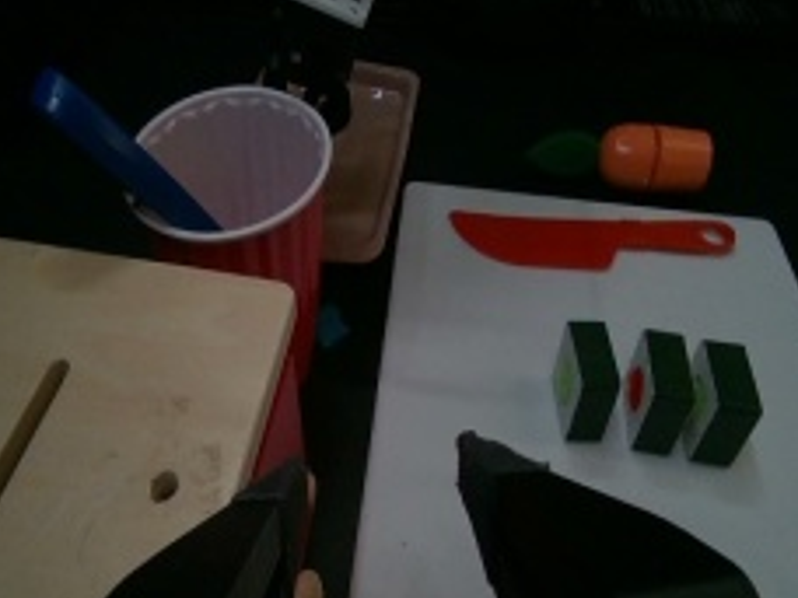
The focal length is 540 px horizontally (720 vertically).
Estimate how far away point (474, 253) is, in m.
0.356
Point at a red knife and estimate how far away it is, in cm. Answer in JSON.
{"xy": [589, 243], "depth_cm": 35.8}
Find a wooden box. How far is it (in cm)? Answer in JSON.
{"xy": [99, 382], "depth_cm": 17.2}
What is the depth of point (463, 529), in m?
0.253
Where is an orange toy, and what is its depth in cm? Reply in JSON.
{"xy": [659, 155], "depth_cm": 37.1}
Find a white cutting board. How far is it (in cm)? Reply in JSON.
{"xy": [453, 319], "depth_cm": 32.4}
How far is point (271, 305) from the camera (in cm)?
19.0
